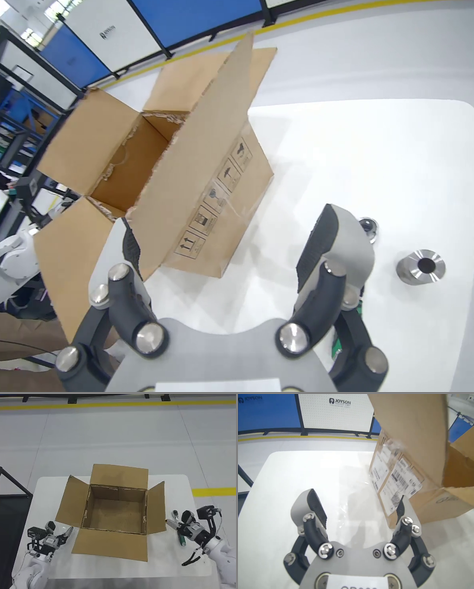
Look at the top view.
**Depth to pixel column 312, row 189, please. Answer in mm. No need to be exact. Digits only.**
355

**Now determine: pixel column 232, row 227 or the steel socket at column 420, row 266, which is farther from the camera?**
pixel column 232, row 227

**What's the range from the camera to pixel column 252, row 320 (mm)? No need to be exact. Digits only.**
312

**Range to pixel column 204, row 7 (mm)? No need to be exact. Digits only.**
1995

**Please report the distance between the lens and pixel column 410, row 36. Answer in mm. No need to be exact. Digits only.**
1148

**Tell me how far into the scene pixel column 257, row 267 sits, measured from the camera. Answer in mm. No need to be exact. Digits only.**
344

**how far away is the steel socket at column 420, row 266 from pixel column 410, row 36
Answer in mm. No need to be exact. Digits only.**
1715

